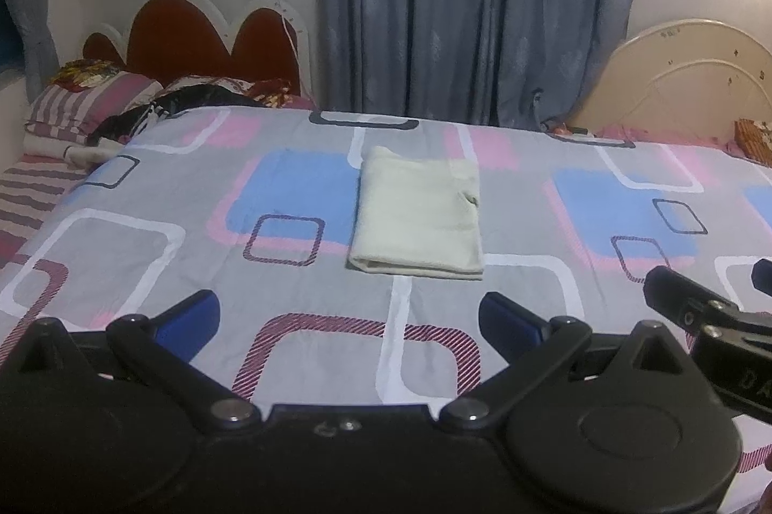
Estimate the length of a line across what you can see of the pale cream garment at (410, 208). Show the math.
Actual size ~ 18.7 cm
Edges: (357, 207), (478, 211)
Apparent size = sqrt((478 - 357)**2 + (211 - 207)**2) = 121 px
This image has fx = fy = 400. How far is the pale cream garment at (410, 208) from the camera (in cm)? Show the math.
Distance from the camera = focal length * actual size / apparent size = 400 * 18.7 / 121 = 61.8 cm
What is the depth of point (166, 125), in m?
0.845
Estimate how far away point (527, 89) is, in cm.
152.5
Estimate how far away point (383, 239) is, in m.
0.539
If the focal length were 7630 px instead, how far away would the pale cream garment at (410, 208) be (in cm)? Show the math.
Distance from the camera = focal length * actual size / apparent size = 7630 * 18.7 / 121 = 1179.2 cm
